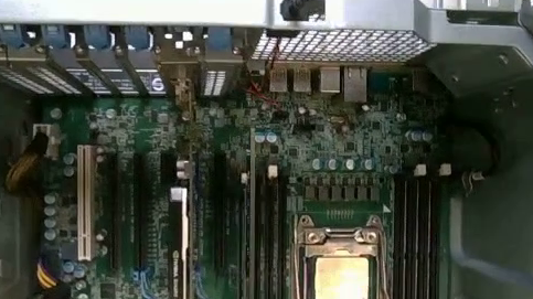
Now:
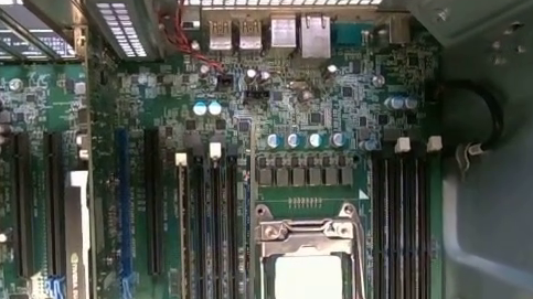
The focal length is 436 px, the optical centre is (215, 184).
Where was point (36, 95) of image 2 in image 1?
[127, 122]
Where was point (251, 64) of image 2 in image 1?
[299, 102]
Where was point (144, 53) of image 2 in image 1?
[218, 93]
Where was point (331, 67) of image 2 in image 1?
[364, 107]
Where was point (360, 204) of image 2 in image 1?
[384, 216]
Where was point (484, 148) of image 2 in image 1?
[485, 175]
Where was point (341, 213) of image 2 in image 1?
[368, 223]
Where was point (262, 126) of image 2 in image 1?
[307, 151]
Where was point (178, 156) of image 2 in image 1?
[243, 175]
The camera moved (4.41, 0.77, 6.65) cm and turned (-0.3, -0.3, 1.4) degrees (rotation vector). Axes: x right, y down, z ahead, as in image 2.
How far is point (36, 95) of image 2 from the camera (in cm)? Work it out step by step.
Match in image 1: (127, 122)
Lens distortion: small
Corrected for the turn = (127, 122) rotated by (0.3, 0.3, -1.4) degrees = (128, 122)
Disparity in x = 128 − 36 = 92 px
Pixels from centre = 128 − 215 = -87 px
Depth = (focal length × move right − pixels from centre × move ahead) ÷ disparity = (436 × 4.41 − (-87) × 6.65) ÷ 92 = (1922.76 − (-578.55)) ÷ 92 = 2501.31 ÷ 92 = 27.2 cm
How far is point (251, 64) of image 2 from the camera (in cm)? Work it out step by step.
Match in image 1: (299, 102)
Lens distortion: small
Corrected for the turn = (299, 102) rotated by (0.3, 0.3, -1.4) degrees = (299, 97)
Disparity in x = 299 − 251 = 48 px
Pixels from centre = 299 − 215 = 84 px
Depth = (focal length × move right − pixels from centre × move ahead) ÷ disparity = (436 × 4.41 − 84 × 6.65) ÷ 48 = (1922.76 − 558.6) ÷ 48 = 1364.16 ÷ 48 = 28.4 cm
